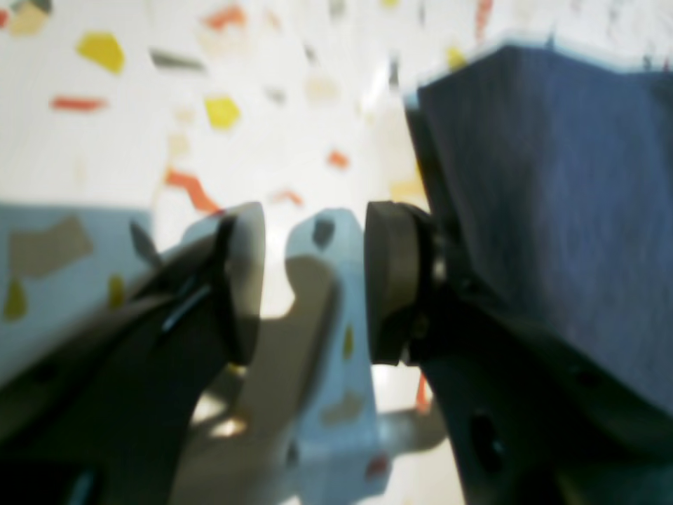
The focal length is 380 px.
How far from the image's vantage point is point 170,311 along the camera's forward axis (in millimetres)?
75

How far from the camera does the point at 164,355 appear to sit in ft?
0.242

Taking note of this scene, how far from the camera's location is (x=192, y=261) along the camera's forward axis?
8.8 cm

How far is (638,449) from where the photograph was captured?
1.79 inches

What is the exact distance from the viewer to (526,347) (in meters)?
0.064

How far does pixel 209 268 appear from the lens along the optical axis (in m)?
0.087

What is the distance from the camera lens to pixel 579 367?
0.196 feet

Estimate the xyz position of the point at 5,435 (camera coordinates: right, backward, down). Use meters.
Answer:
(-0.041, -0.045, 0.023)

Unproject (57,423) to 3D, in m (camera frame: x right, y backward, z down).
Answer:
(-0.037, -0.049, 0.023)

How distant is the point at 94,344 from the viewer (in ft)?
0.205

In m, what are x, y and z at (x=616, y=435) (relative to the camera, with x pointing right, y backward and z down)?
(0.035, -0.048, 0.023)

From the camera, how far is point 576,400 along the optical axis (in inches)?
2.11
